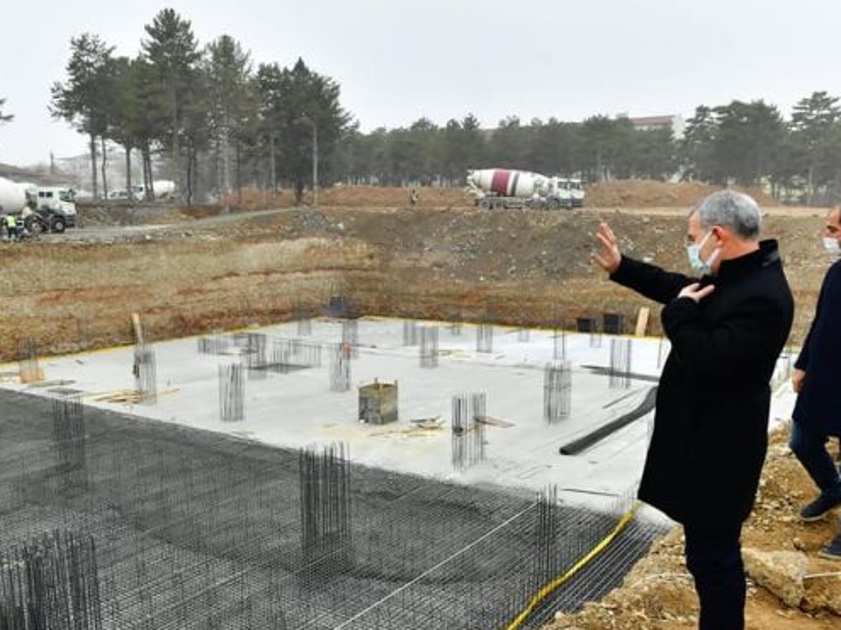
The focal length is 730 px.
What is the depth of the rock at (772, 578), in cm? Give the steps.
Opposite edges: (744, 566), (808, 566)
Actual span ≈ 30.4 cm
Apparent span = 808 − 744 = 64 px
Distance from the camera = focal length × actual span / apparent span = 730 × 30.4 / 64 = 346.8 cm
